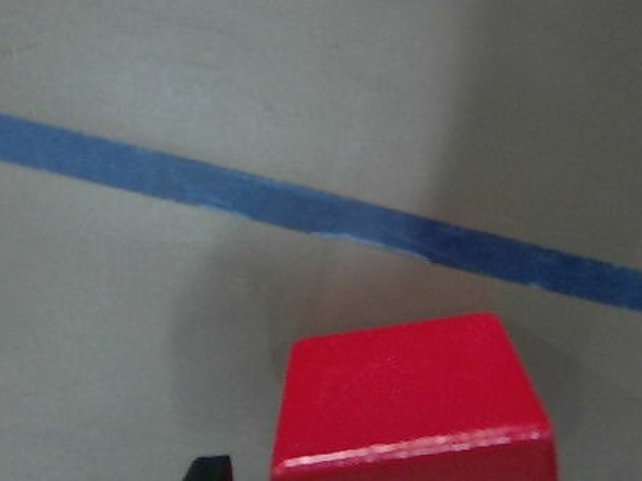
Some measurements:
Camera-to-spot at x=440, y=447 range? -> 12 centimetres
Distance from the spot at x=164, y=347 to the spot at x=469, y=240? -> 8 centimetres
How far does the spot at x=164, y=347 lie from the point of view of this shot? -> 18 centimetres
Guess how far the spot at x=19, y=140 is from the lens. -> 16 centimetres
